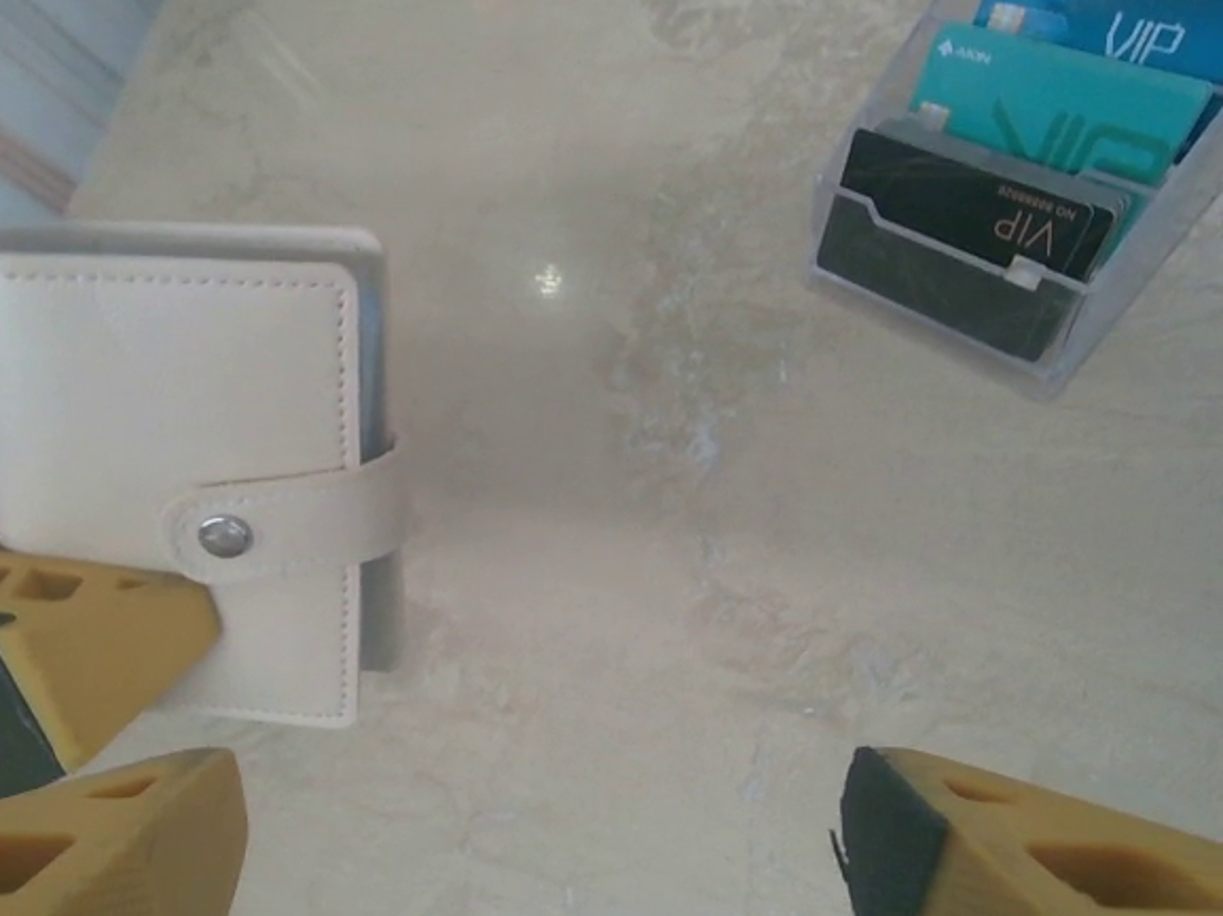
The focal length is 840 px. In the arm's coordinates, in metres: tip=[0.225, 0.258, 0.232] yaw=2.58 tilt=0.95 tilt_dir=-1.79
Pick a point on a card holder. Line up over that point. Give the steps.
Card holder: pixel (172, 371)
Spot straight below the gripper: (831, 824)
Gap right in the picture ≈ -0.074 m
Gap up in the picture ≈ 0.072 m
Picture right, in the arm's axes = (cos(yaw), sin(yaw)) = (cos(2.58), sin(2.58)) = (-0.846, 0.533)
Picture up, in the arm's axes = (-sin(yaw), cos(yaw)) = (-0.533, -0.846)
Move = gap right × picture right + gap up × picture up = -0.074 × (-0.846, 0.533) + 0.072 × (-0.533, -0.846) = (0.024, -0.100) m
Target = tip + move = (0.225, 0.258) + (0.024, -0.100) = (0.249, 0.158) m
Distance to move = √(0.024² + (-0.100)²) = 0.103 m
Lined up before moving (within 0.02 m)? 0.103 ≥ 0.02, so no
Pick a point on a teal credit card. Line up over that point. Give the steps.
Teal credit card: pixel (1065, 111)
Spot straight below the gripper: (831, 824)
Gap right in the picture ≈ 0.108 m
Gap up in the picture ≈ 0.213 m
Picture right, in the arm's axes = (cos(yaw), sin(yaw)) = (cos(2.58), sin(2.58)) = (-0.846, 0.533)
Picture up, in the arm's axes = (-sin(yaw), cos(yaw)) = (-0.533, -0.846)
Move = gap right × picture right + gap up × picture up = 0.108 × (-0.846, 0.533) + 0.213 × (-0.533, -0.846) = (-0.205, -0.123) m
Target = tip + move = (0.225, 0.258) + (-0.205, -0.123) = (0.020, 0.135) m
Distance to move = √((-0.205)² + (-0.123)²) = 0.239 m
Lined up before moving (within 0.02 m)? 0.239 ≥ 0.02, so no
